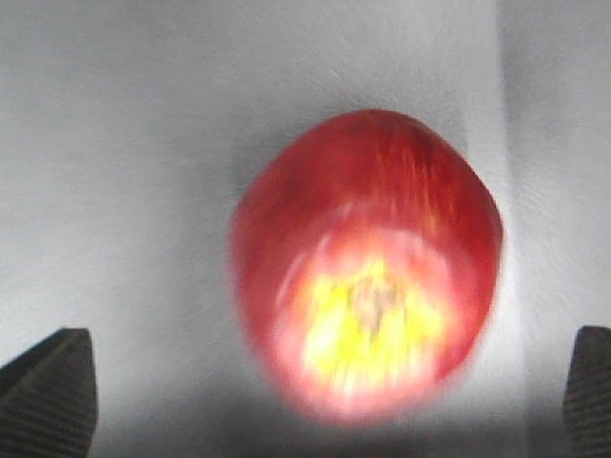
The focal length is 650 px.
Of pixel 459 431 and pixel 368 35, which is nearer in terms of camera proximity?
pixel 368 35

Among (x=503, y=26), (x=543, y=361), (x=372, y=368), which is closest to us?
(x=372, y=368)

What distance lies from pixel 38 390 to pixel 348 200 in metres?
0.07

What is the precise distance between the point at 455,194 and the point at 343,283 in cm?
3.1

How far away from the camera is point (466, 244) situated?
137mm

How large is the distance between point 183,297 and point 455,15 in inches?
4.81

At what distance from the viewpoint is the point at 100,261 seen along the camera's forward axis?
21.4 cm

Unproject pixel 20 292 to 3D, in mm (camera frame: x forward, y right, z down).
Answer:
(220, -94, 21)

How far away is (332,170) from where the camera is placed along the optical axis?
144 millimetres

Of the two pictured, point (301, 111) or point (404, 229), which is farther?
point (301, 111)

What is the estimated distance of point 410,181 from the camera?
135mm

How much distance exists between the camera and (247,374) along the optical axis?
8.73 inches

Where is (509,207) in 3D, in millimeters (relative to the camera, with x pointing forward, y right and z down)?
(198, 63, -7)

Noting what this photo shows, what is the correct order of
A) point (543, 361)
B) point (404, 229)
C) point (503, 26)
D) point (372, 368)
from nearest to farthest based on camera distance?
point (404, 229) < point (372, 368) < point (503, 26) < point (543, 361)

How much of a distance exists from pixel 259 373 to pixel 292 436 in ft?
0.09

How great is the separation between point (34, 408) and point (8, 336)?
14.5 cm

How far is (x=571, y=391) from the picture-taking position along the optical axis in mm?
114

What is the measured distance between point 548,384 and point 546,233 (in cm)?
5.2

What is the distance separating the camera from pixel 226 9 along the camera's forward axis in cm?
19.0

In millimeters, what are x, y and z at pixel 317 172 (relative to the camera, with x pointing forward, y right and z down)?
(146, 3, -13)

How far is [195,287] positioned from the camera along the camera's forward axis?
8.43 inches

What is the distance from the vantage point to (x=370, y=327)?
0.502ft
